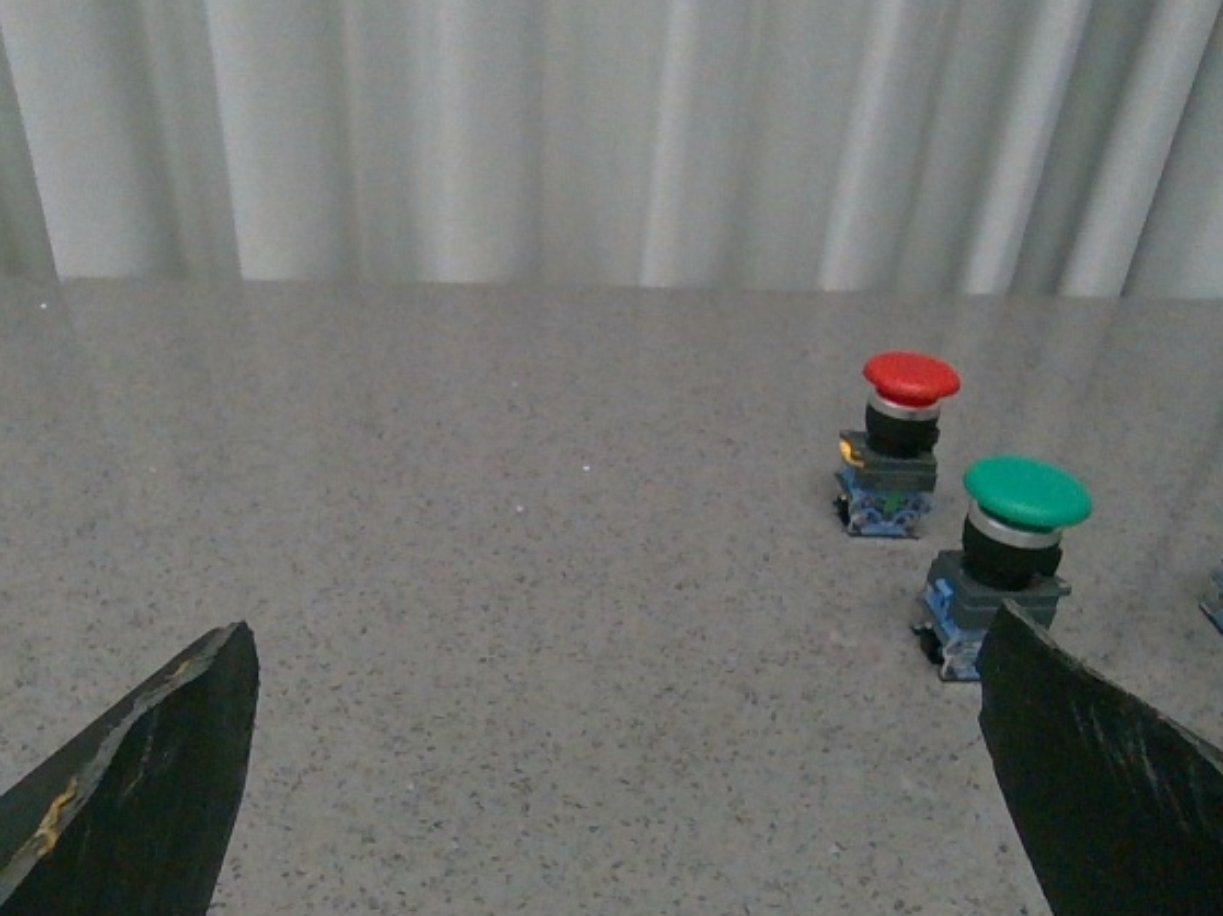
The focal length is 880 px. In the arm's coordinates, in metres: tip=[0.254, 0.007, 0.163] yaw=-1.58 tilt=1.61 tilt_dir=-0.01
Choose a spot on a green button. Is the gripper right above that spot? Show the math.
Green button: pixel (1018, 516)
Going straight down, the gripper lands: below the picture
Gap right in the picture ≈ 0.152 m
Gap up in the picture ≈ 0.158 m
Picture right, in the arm's axes = (cos(yaw), sin(yaw)) = (cos(-1.58), sin(-1.58)) = (-0.009, -1.000)
Picture up, in the arm's axes = (-sin(yaw), cos(yaw)) = (1.000, -0.009)
Move = gap right × picture right + gap up × picture up = 0.152 × (-0.009, -1.000) + 0.158 × (1.000, -0.009) = (0.157, -0.153) m
Goal = tip + move = (0.254, 0.007) + (0.157, -0.153) = (0.411, -0.146) m
Length of the move = √(0.157² + (-0.153)²) = 0.219 m
Lined up (within 0.02 m)? 0.219 ≥ 0.02, so no
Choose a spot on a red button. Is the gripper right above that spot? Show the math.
Red button: pixel (904, 421)
Going straight down, the gripper lands: below the picture
Gap right in the picture ≈ 0.152 m
Gap up in the picture ≈ 0.247 m
Picture right, in the arm's axes = (cos(yaw), sin(yaw)) = (cos(-1.58), sin(-1.58)) = (-0.009, -1.000)
Picture up, in the arm's axes = (-sin(yaw), cos(yaw)) = (1.000, -0.009)
Move = gap right × picture right + gap up × picture up = 0.152 × (-0.009, -1.000) + 0.247 × (1.000, -0.009) = (0.246, -0.154) m
Goal = tip + move = (0.254, 0.007) + (0.246, -0.154) = (0.500, -0.147) m
Length of the move = √(0.246² + (-0.154)²) = 0.290 m
Lined up (within 0.02 m)? 0.290 ≥ 0.02, so no
